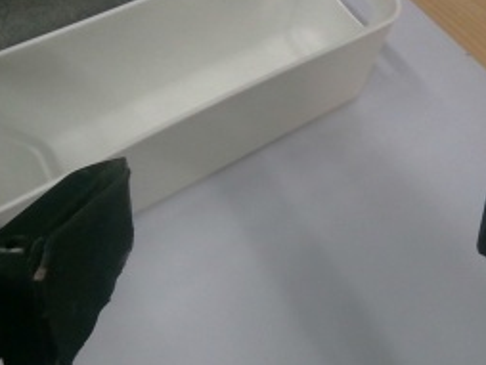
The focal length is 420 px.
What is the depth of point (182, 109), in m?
0.335
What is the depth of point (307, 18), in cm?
35.1
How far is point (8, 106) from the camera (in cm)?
26.8
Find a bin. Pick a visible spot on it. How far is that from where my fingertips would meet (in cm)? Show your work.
Where the fingertips would meet: pixel (296, 182), depth ≈ 11.2 cm
Bin: pixel (242, 92), depth ≈ 23.3 cm
Forward = object depth - fingertip depth = 23.3 - 11.2 = 12.1 cm
Right of the fingertips ≈ -2.1 cm
Down from the fingertips ≈ -4.3 cm
Total distance = √(forward² + right² + down²) = √(12.1² + (-2.1)² + (-4.3)²) = 13.0 cm
